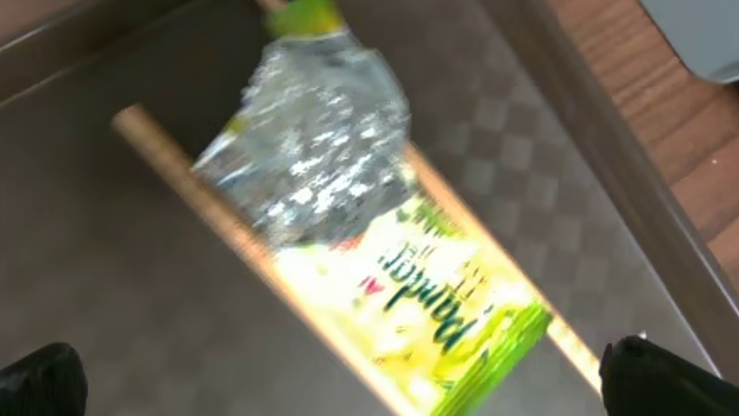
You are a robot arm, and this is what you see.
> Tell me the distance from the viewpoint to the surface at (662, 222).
Looks like 21.7 centimetres.
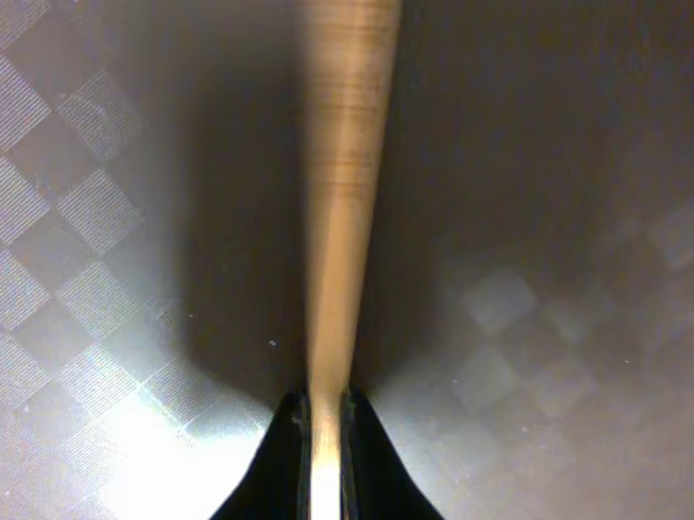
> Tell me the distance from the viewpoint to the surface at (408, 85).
Looks like 8.8 centimetres.
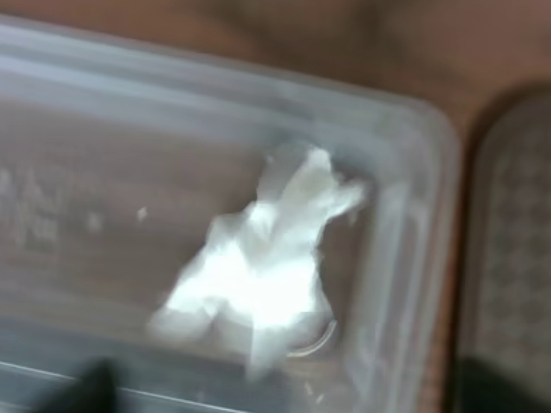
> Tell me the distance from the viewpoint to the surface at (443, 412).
Looks like 24.1 centimetres.
